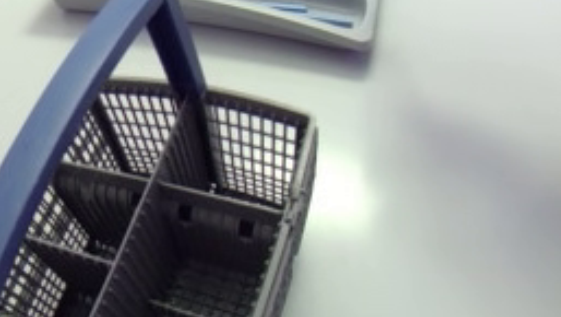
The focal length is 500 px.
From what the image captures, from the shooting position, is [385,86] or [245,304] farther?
[385,86]

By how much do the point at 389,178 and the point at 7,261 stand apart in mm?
316

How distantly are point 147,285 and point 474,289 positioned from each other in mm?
238

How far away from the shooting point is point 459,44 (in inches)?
18.73

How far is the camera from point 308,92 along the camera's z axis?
0.436m

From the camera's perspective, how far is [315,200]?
1.245ft

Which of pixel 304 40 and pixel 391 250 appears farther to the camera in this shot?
pixel 304 40

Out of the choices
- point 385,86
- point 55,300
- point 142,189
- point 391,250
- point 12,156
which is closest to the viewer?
point 12,156

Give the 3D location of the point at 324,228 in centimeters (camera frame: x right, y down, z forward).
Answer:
(3.3, 5.0, 36.6)

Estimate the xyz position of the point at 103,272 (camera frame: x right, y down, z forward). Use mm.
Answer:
(-92, 61, 245)

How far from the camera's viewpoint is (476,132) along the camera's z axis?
1.372 ft

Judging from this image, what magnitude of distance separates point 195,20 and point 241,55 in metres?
0.063

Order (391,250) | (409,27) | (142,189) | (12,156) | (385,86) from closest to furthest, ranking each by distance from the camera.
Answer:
(12,156) → (142,189) → (391,250) → (385,86) → (409,27)

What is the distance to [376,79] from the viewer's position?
1.465 ft

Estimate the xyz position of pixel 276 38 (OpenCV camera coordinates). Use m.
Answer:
(0.000, -0.115, 0.473)

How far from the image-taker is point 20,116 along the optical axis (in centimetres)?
42.5

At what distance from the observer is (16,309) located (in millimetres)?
246

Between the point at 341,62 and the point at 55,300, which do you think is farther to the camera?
the point at 341,62

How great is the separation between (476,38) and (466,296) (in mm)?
268

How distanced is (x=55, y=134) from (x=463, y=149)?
1.153 ft

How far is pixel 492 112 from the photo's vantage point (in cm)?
43.1

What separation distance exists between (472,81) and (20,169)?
0.420 m

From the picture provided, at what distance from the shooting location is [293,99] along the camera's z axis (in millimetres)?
432
